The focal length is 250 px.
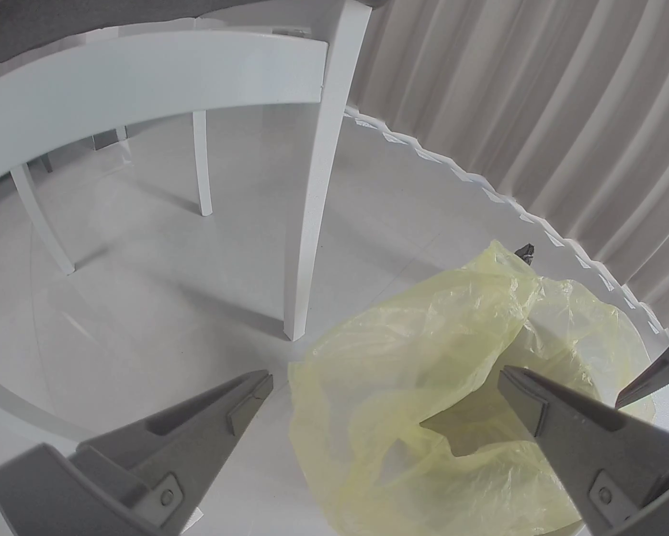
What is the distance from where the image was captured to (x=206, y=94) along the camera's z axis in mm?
102

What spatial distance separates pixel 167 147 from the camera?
2.443ft

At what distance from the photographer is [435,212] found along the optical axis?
30.62 inches

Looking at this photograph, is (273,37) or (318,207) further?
(318,207)

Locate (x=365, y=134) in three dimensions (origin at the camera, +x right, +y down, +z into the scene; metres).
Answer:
(0.144, -0.681, 1.158)

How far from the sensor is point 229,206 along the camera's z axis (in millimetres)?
605

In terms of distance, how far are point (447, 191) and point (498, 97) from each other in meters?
0.527

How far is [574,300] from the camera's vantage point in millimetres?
175

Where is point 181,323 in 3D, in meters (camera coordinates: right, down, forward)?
(-0.265, 0.096, 0.395)

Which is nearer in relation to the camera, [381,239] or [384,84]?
[381,239]

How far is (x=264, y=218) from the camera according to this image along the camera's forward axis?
0.597 meters

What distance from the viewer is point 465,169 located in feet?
3.505

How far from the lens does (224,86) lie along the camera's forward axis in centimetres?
10.5

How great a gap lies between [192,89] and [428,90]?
1.350m

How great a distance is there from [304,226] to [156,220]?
0.499m

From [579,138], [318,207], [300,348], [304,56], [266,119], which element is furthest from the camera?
[266,119]

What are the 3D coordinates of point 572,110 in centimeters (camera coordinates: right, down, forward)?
(95.2, -64.9, 59.5)

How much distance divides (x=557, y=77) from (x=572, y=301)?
1.088 metres

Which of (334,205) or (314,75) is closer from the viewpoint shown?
(314,75)

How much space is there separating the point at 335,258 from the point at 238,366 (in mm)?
297

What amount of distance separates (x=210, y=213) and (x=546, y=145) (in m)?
1.292

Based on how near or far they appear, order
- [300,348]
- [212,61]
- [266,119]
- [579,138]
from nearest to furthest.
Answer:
1. [212,61]
2. [300,348]
3. [579,138]
4. [266,119]

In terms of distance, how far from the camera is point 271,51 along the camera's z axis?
0.105m
